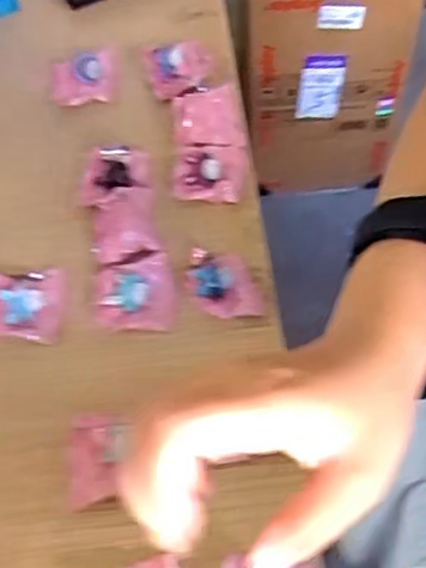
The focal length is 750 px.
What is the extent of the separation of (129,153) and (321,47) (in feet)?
2.120

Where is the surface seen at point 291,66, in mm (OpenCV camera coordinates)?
(142, -394, 1338)

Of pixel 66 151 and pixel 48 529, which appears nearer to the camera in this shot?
pixel 48 529

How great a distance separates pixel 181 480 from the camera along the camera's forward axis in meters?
0.265

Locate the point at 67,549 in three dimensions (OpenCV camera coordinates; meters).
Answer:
(-0.114, 0.208, 0.617)

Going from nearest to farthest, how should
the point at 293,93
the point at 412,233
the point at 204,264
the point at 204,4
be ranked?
the point at 412,233 → the point at 204,264 → the point at 204,4 → the point at 293,93

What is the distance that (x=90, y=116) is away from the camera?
845mm

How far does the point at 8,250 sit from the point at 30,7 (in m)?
0.373

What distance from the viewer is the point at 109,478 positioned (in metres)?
0.630

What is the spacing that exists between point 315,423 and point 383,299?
0.263 ft

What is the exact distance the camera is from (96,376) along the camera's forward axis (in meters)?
0.686

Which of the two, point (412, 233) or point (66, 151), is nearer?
point (412, 233)

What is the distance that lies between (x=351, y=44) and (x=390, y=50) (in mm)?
80

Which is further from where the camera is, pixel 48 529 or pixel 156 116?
pixel 156 116

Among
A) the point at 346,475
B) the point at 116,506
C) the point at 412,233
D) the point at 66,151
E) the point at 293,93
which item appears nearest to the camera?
the point at 346,475

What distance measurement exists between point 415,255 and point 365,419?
95 mm

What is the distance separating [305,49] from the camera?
1.312m

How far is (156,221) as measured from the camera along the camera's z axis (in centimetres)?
73.8

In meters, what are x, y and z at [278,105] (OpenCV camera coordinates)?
(0.125, -0.341, 1.420)

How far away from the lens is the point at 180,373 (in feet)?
2.254

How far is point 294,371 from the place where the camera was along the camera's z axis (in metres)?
0.285

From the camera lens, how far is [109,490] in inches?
24.64

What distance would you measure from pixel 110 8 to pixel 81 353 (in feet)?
1.565
